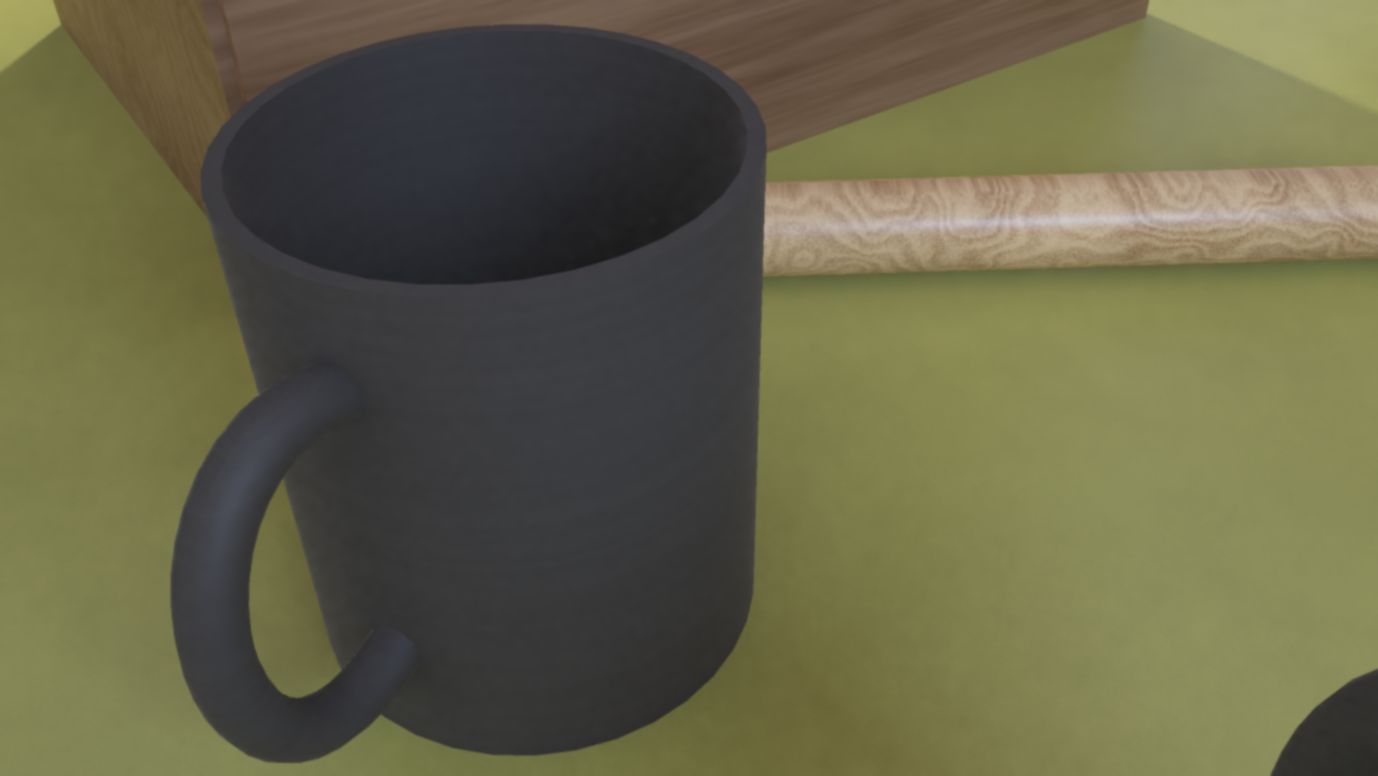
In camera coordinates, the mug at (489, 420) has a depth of seven inches.
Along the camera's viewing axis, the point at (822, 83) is sixteen inches out.
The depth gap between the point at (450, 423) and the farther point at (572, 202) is three inches.
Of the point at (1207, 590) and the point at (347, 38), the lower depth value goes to the point at (1207, 590).
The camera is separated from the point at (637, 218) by ten inches.
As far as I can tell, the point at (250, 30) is eleven inches from the camera.
